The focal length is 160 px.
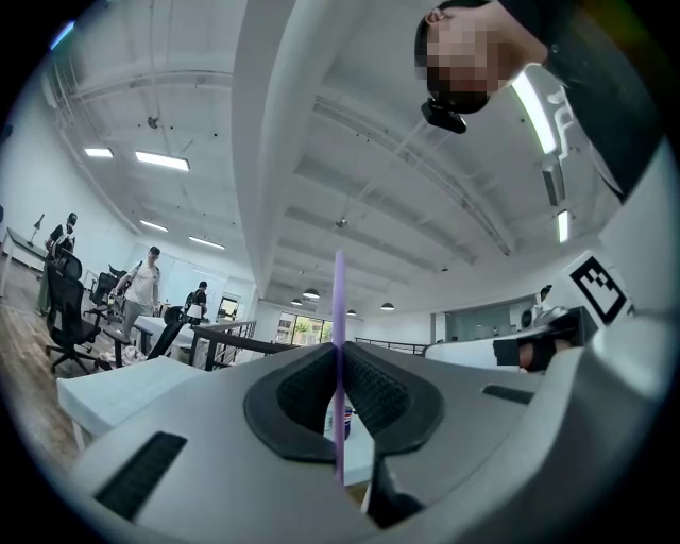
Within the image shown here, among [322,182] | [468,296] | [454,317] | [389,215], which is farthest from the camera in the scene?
[454,317]

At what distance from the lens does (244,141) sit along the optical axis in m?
0.775

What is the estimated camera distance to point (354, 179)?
2632 mm

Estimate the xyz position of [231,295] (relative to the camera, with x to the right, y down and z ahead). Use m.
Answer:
(-3.743, 1.015, 4.959)

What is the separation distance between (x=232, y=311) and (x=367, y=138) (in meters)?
6.070

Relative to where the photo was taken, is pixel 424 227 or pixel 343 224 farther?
pixel 424 227

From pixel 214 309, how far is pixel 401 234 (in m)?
6.167

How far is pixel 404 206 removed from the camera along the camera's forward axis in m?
3.048

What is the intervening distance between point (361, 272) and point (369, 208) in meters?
3.320

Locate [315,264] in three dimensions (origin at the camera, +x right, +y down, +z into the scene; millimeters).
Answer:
(-884, -115, 6063)

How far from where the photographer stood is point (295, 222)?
13.442 ft

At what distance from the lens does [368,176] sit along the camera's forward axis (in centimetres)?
253.7

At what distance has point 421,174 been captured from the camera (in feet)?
6.630

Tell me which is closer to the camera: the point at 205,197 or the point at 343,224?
the point at 343,224

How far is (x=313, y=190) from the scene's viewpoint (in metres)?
3.058

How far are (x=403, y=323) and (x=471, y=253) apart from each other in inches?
149.33

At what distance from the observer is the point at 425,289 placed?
228.39 inches

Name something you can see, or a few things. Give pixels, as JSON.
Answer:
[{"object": "purple straw", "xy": [338, 308]}]
